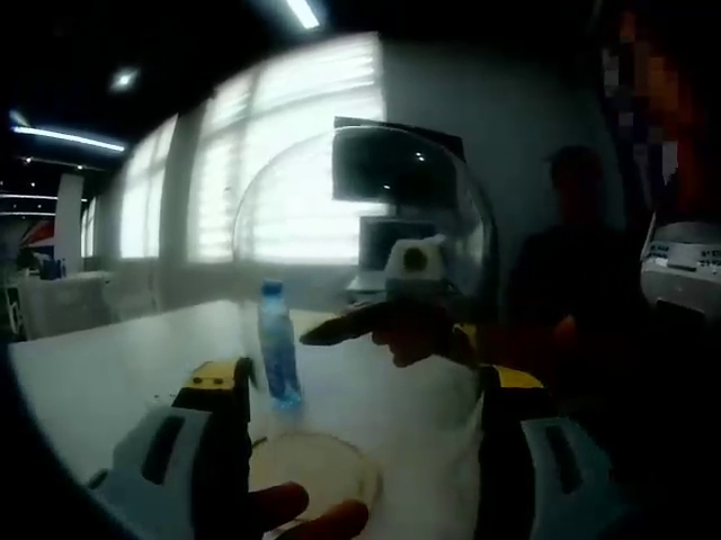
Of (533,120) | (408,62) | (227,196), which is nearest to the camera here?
(533,120)

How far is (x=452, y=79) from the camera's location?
45.58 inches

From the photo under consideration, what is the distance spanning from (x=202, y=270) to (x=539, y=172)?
2.55 metres

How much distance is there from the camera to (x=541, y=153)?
1.01 m

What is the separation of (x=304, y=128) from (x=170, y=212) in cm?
175.5

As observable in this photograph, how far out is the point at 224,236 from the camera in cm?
162.2

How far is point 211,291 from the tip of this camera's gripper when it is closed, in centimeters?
203.7

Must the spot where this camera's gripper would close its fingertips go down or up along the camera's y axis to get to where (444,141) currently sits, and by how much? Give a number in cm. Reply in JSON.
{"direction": "up", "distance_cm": 62.9}

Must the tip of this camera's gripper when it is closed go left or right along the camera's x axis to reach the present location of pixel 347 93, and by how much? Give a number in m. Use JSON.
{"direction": "left", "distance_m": 0.133}

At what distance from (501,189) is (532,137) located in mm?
437

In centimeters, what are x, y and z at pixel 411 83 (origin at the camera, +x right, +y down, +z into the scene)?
(29.6, -118.5, 123.8)

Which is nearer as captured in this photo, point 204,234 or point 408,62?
point 408,62

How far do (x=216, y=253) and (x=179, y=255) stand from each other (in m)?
0.64

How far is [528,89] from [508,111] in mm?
324

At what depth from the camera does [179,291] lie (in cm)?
180.0

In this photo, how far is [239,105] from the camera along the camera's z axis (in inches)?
64.48

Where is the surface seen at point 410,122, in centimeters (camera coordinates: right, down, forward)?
(26.4, -85.2, 125.2)

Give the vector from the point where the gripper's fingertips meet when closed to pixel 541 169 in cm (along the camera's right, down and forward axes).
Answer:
(99.3, -58.2, 89.2)

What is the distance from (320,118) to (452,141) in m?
0.94

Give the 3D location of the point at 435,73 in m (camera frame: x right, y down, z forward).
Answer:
(0.461, -1.275, 1.189)

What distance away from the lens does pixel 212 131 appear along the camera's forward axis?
1.73m

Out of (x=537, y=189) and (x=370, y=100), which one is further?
(x=370, y=100)

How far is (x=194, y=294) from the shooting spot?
1743 millimetres

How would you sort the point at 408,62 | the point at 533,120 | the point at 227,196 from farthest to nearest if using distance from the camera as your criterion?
1. the point at 227,196
2. the point at 408,62
3. the point at 533,120

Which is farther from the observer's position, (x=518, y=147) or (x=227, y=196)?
(x=227, y=196)

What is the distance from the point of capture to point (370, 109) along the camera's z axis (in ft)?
4.34

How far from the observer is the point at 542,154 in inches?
39.64
